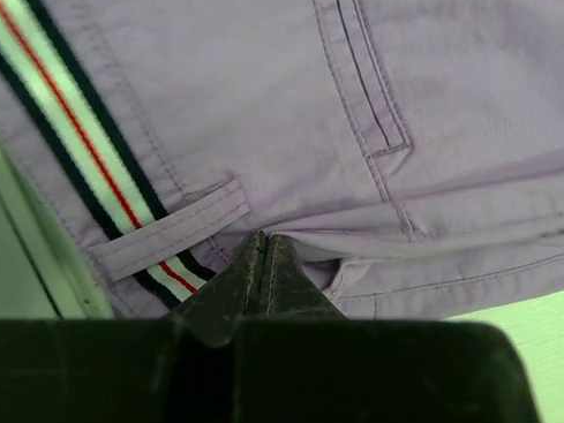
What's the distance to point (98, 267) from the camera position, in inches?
6.2
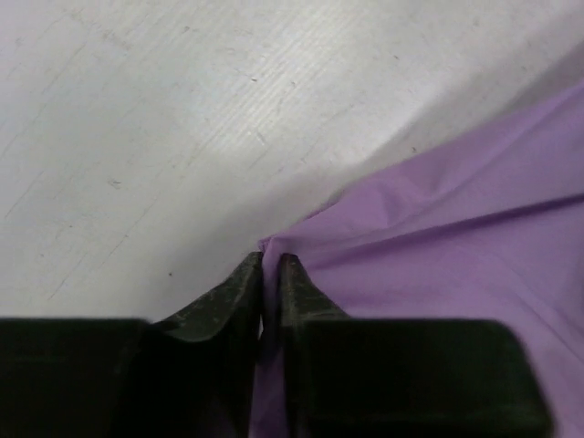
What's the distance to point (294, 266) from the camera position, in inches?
4.9
